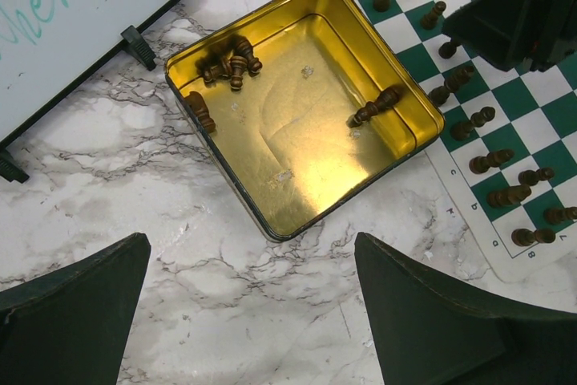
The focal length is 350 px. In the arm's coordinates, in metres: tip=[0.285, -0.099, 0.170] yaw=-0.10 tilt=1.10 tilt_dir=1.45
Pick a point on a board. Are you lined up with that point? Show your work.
Board: at (546, 124)
Going straight down, the gripper lands at: (248, 259)
Offset right in the picture ≈ 0.292 m
Offset up in the picture ≈ 0.131 m
Picture right, in the arm's axes = (cos(yaw), sin(yaw)) = (cos(-0.10), sin(-0.10)) = (0.995, -0.100)
Picture up, in the arm's axes = (-sin(yaw), cos(yaw)) = (0.100, 0.995)
Move = offset right * picture right + offset up * picture up = 0.292 * (0.995, -0.100) + 0.131 * (0.100, 0.995) = (0.304, 0.101) m
Goal = tip + move = (0.285, -0.099) + (0.304, 0.101) = (0.589, 0.002) m
Distance to move = sqrt(0.304^2 + 0.101^2) = 0.320 m
Lined up (within 0.02 m)? 0.320 >= 0.02, so no
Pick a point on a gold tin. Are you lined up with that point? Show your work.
Gold tin: at (298, 162)
Going straight down, the gripper lands at: (248, 259)
Offset right in the picture ≈ 0.045 m
Offset up in the picture ≈ 0.087 m
Picture right, in the arm's axes = (cos(yaw), sin(yaw)) = (cos(-0.10), sin(-0.10)) = (0.995, -0.100)
Picture up, in the arm's axes = (-sin(yaw), cos(yaw)) = (0.100, 0.995)
Move = offset right * picture right + offset up * picture up = 0.045 * (0.995, -0.100) + 0.087 * (0.100, 0.995) = (0.053, 0.082) m
Goal = tip + move = (0.285, -0.099) + (0.053, 0.082) = (0.338, -0.017) m
Distance to move = sqrt(0.053^2 + 0.082^2) = 0.098 m
Lined up (within 0.02 m)? 0.098 >= 0.02, so no
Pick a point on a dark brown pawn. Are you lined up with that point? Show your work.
Dark brown pawn: at (555, 216)
Going straight down, the gripper lands at: (248, 259)
Offset right in the picture ≈ 0.282 m
Offset up in the picture ≈ 0.038 m
Picture right, in the arm's axes = (cos(yaw), sin(yaw)) = (cos(-0.10), sin(-0.10)) = (0.995, -0.100)
Picture up, in the arm's axes = (-sin(yaw), cos(yaw)) = (0.100, 0.995)
Move = offset right * picture right + offset up * picture up = 0.282 * (0.995, -0.100) + 0.038 * (0.100, 0.995) = (0.284, 0.010) m
Goal = tip + move = (0.285, -0.099) + (0.284, 0.010) = (0.569, -0.089) m
Distance to move = sqrt(0.284^2 + 0.010^2) = 0.284 m
Lined up (within 0.02 m)? 0.284 >= 0.02, so no
